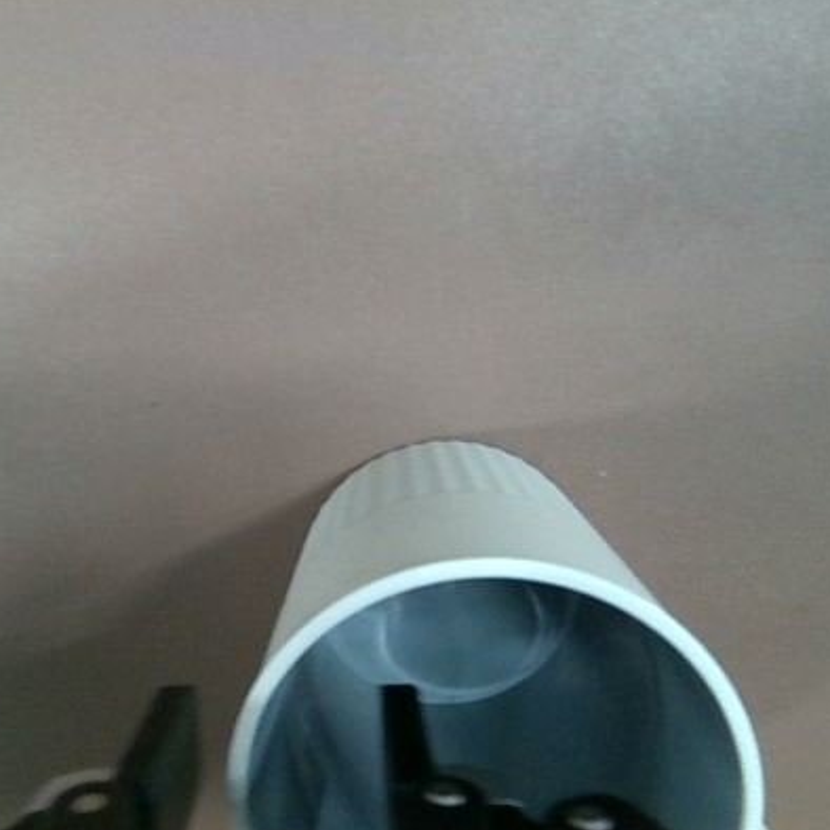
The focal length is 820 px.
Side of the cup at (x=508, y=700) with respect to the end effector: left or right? Right
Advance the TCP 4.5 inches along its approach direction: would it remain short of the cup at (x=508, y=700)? No
